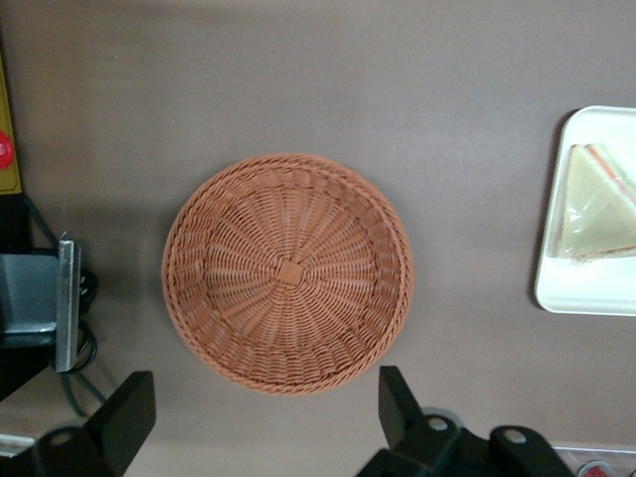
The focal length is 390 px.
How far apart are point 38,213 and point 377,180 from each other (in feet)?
1.332

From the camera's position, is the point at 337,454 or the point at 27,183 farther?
the point at 337,454

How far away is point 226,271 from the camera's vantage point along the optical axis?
1.618ft

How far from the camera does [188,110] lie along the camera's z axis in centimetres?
45.9

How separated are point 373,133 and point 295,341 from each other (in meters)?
0.283

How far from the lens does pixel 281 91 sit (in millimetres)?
459

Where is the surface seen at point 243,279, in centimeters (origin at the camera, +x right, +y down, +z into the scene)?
(-9.9, 4.6, 49.4)

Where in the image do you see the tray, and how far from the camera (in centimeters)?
(586, 292), 50.8 centimeters

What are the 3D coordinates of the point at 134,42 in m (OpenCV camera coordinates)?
(-0.215, -0.232, 0.441)

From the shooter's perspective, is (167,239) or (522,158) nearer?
(167,239)

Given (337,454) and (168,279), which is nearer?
(168,279)

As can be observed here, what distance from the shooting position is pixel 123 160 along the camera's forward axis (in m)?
0.467

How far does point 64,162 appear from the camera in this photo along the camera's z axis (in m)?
0.462

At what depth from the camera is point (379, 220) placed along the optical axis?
1.489 ft

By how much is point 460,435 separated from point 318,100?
16.73 inches

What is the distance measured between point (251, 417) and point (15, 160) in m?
0.427

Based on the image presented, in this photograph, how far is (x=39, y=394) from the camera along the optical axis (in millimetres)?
513

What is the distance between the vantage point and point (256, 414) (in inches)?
21.11
